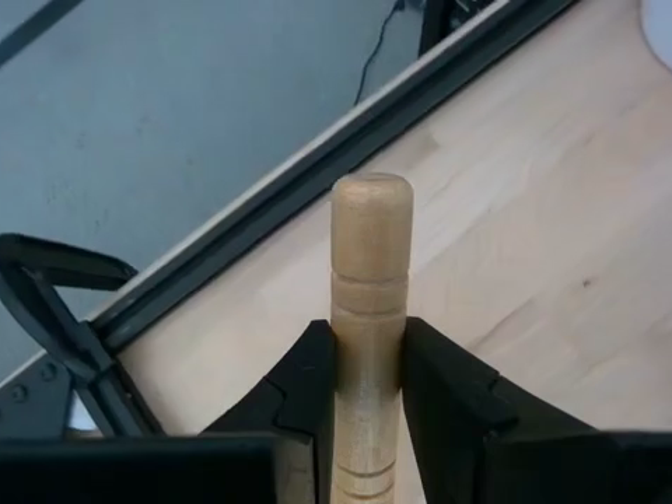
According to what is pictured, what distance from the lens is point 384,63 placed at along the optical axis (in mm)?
1158

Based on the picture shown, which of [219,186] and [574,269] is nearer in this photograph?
[574,269]

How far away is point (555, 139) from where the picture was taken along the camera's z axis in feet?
0.819

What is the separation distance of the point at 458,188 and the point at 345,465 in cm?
17.9

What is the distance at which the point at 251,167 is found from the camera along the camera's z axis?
3.809 feet

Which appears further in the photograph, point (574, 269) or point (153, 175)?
point (153, 175)

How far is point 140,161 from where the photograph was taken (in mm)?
1195

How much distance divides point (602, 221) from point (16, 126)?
4.904ft

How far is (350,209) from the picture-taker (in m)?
0.089

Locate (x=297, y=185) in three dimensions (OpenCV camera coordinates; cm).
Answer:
(-2.1, -3.6, 24.3)

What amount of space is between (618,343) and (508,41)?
0.167 metres

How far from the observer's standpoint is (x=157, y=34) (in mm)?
1243

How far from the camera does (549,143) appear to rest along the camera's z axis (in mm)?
250

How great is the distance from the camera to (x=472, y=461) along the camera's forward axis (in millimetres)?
62

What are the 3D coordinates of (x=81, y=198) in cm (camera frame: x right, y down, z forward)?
(-69.0, -14.6, 119.8)

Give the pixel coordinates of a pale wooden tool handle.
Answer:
(367, 303)

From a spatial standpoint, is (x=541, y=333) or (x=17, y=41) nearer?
(x=541, y=333)

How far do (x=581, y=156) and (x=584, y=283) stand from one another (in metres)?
0.068
